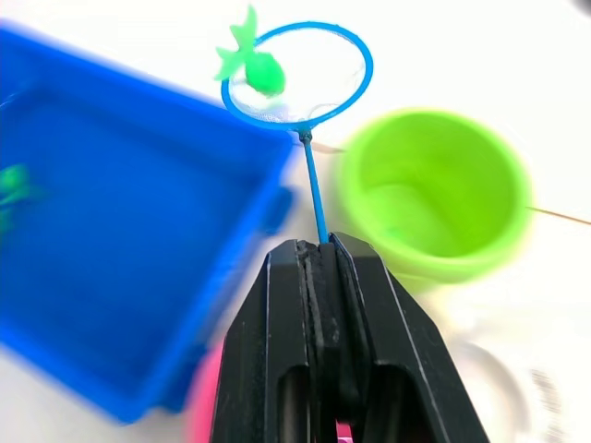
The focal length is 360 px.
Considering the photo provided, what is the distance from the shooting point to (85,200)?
0.278m

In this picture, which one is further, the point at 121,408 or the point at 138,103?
the point at 138,103

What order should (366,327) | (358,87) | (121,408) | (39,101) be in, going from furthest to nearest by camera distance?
(39,101)
(358,87)
(121,408)
(366,327)

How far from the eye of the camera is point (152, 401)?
0.164m

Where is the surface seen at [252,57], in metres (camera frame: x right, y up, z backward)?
(-0.023, 0.085, -0.190)

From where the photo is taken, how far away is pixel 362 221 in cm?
19.8

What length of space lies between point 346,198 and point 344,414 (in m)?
0.152

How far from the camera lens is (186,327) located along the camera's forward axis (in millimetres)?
179

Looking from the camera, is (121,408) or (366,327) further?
(121,408)

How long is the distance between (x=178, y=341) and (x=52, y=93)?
0.926ft

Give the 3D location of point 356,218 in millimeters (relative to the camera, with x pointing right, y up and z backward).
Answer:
(33, 0, -200)

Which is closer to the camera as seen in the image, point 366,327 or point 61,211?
point 366,327

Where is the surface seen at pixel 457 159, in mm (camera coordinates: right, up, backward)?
(107, 40, -239)

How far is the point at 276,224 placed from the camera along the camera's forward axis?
0.258 metres

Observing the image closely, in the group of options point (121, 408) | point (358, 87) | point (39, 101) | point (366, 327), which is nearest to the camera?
point (366, 327)

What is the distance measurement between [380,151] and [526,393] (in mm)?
168

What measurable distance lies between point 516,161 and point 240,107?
0.161 metres

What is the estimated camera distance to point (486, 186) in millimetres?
229

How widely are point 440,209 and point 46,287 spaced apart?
0.924ft

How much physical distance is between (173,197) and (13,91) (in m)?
0.198

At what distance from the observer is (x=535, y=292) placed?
0.806 ft

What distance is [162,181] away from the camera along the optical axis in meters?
0.285

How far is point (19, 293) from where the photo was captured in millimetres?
240
